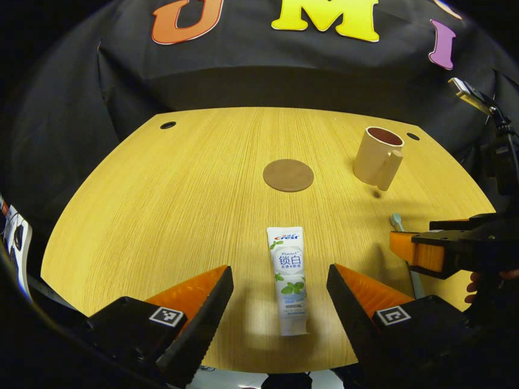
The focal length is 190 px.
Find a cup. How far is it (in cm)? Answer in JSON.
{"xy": [379, 155], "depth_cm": 29.7}
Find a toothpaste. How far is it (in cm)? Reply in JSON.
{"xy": [293, 305], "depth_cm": 16.7}
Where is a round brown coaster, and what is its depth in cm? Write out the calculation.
Location: (288, 174)
Edges: (263, 175), (313, 175)
Size in the image = 313 − 263 = 50 px
True size ≈ 9.2 cm
Depth = focal length × true size ÷ size in the image = 190 × 9.2 ÷ 50 = 35.0 cm
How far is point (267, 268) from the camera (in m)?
0.220
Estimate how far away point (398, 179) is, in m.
0.360
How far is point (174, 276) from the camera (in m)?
0.194
